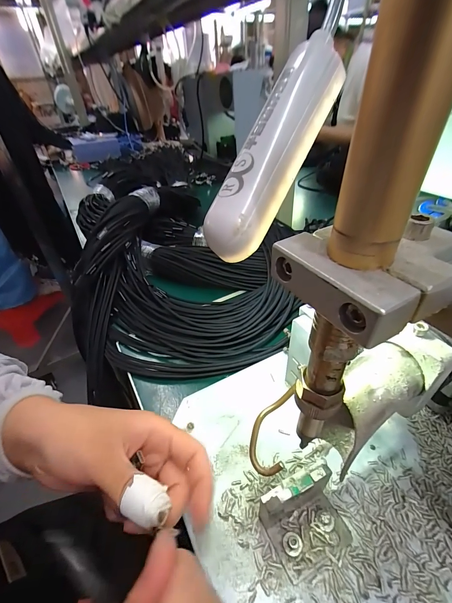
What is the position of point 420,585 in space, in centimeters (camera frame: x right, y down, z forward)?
(11.8, 17.3, 17.0)

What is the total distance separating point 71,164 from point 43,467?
1375 mm

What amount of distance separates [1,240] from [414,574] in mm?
1481

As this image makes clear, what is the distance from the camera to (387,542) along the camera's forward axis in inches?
7.32

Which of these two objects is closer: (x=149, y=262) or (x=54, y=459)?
(x=54, y=459)

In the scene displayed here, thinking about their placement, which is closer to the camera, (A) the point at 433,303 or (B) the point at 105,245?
(A) the point at 433,303

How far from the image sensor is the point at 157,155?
1033mm

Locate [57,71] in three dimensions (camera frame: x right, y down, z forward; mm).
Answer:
(-1224, -1673, 2034)

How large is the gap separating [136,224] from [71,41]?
6.371 feet

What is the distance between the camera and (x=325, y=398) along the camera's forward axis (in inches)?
4.38

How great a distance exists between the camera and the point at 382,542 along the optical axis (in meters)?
0.186

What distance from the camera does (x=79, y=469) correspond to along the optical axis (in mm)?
165

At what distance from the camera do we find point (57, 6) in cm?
155.6

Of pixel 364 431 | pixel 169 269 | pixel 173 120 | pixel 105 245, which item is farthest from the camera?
pixel 173 120

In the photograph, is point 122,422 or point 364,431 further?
point 122,422

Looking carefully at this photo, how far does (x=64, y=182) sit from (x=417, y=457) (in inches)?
58.79

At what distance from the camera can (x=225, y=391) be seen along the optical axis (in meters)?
0.280

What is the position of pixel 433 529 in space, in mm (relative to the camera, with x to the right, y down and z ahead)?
(141, 155, 190)

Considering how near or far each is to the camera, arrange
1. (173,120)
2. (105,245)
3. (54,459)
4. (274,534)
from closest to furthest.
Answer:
(54,459), (274,534), (105,245), (173,120)

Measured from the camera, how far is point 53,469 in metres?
0.173

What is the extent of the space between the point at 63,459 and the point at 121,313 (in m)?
0.246

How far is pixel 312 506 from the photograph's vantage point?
0.202m

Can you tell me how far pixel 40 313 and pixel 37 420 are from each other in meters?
1.478
